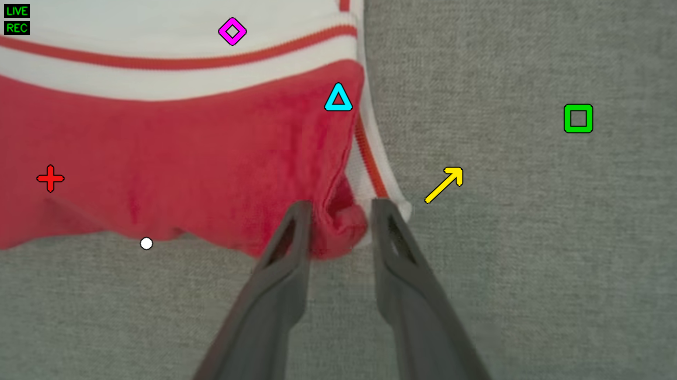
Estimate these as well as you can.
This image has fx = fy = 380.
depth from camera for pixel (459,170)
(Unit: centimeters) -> roughly 12.6 cm
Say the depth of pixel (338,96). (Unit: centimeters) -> roughly 11.2 cm
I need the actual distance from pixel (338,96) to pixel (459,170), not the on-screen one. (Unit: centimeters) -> roughly 4.7 cm
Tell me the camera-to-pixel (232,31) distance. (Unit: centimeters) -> roughly 11.9 cm
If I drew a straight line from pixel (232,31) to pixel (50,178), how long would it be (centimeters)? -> roughly 7.6 cm
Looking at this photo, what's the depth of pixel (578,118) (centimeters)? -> roughly 12.2 cm
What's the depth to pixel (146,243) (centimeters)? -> roughly 13.8 cm
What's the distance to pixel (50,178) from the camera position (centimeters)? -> roughly 12.0 cm
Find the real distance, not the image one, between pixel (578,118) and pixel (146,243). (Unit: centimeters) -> roughly 15.3 cm
